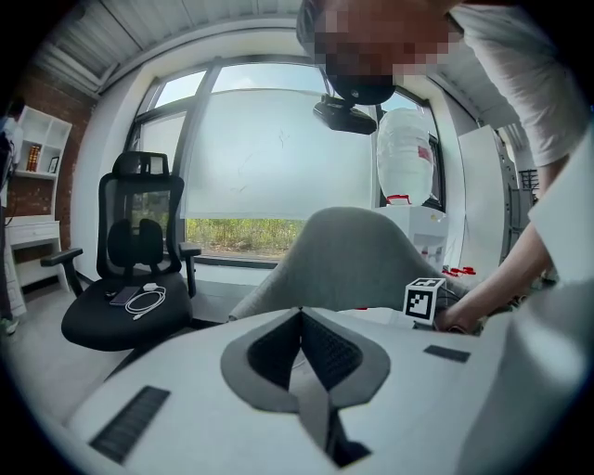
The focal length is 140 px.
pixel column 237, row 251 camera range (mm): 1084
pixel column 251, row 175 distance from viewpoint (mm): 992
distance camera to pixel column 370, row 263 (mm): 322
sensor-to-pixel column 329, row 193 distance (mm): 1051
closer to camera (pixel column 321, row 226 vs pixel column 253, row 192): pixel column 321, row 226
